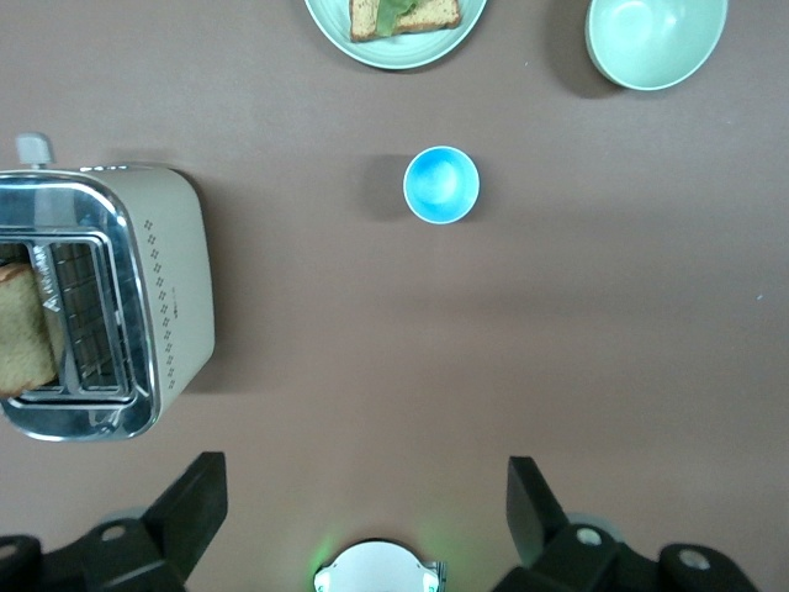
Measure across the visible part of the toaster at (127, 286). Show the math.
Physical size: about 17.8 cm
Edges: (37, 286), (211, 286)
Size in the image = 211 - 37 = 174 px
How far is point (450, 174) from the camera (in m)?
0.539
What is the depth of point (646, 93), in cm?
53.9
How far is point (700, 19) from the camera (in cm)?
48.9
